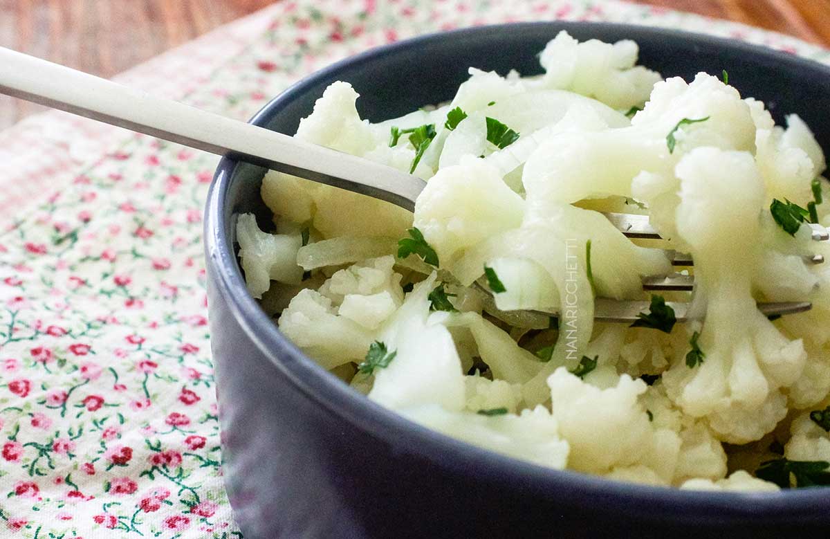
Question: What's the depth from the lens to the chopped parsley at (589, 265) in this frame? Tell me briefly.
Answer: About 247 millimetres.

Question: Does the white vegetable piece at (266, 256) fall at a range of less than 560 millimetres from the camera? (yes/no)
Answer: yes

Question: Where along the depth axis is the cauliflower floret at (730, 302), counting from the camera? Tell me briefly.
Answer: Maybe 240 millimetres.

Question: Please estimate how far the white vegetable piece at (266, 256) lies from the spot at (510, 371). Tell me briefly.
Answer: Approximately 55 millimetres.

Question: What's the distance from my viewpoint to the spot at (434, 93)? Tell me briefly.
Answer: 340 millimetres, roughly.

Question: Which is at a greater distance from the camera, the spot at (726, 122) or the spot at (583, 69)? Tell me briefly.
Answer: It would be the spot at (583, 69).

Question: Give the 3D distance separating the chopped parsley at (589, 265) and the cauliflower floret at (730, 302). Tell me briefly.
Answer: Estimated: 26 millimetres.

